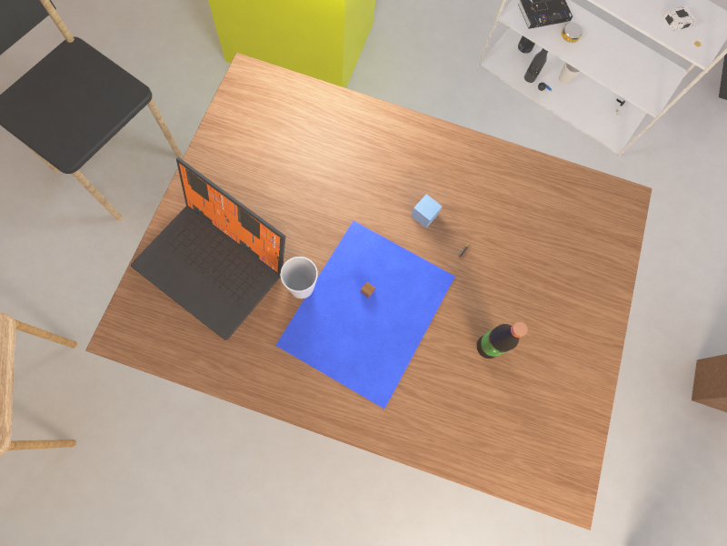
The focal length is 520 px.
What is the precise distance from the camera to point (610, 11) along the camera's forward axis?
1960 mm

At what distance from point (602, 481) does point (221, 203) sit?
5.961ft

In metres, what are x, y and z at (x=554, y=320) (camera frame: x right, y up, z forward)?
(0.489, -0.122, 1.326)

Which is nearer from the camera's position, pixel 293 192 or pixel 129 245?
pixel 293 192

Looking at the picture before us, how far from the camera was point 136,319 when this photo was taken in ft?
4.145

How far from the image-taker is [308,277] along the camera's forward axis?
4.278ft

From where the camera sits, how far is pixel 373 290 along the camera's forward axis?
129.1 centimetres

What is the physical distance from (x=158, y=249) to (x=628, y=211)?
1.259 m

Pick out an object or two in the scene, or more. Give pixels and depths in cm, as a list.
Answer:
- laptop (214, 256): 130.9 cm
- cube (426, 210): 133.7 cm
- cup (299, 277): 131.3 cm
- bottle (501, 339): 113.9 cm

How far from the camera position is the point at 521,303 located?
1334 mm

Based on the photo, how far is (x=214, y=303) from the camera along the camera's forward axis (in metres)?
1.274

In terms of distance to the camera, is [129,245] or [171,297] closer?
[171,297]

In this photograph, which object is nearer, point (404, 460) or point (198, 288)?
point (404, 460)

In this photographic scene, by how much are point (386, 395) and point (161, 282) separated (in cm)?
61.9

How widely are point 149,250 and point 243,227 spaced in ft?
0.901

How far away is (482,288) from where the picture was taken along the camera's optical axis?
1.340 meters

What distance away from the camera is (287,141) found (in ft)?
4.698

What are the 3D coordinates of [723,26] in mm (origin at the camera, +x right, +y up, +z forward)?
(1369, 934, 1969)
